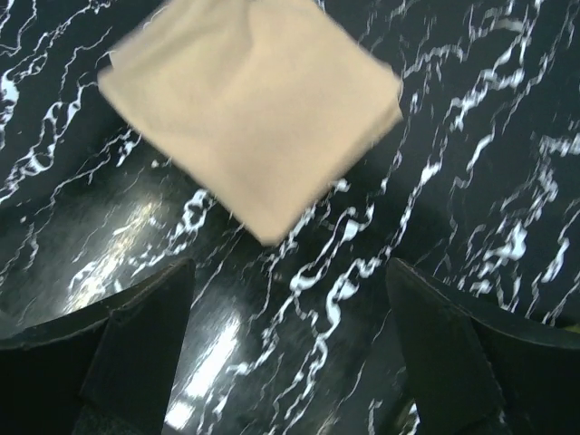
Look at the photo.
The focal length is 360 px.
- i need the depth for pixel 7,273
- The camera is 33.1 cm from pixel 7,273.
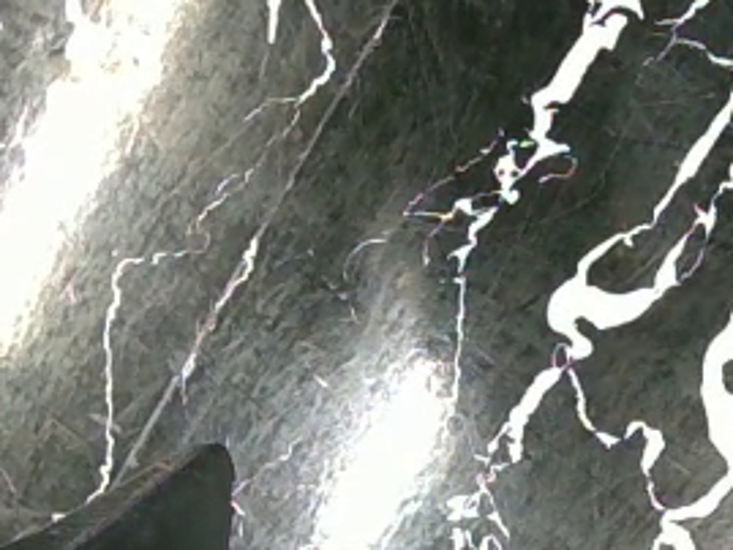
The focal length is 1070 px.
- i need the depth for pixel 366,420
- The camera is 26.5 cm from pixel 366,420.
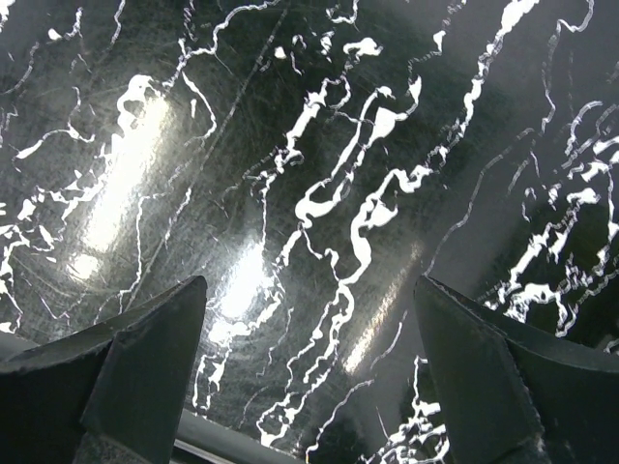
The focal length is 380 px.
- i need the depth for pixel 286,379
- The camera is 28.5 cm from pixel 286,379.
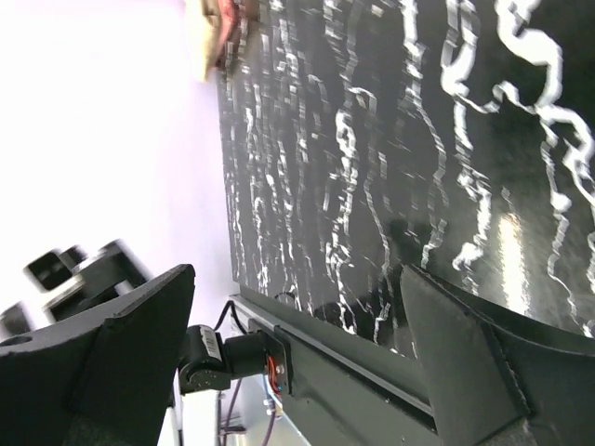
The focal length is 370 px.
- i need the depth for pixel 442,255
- The camera is 22.7 cm from pixel 442,255.
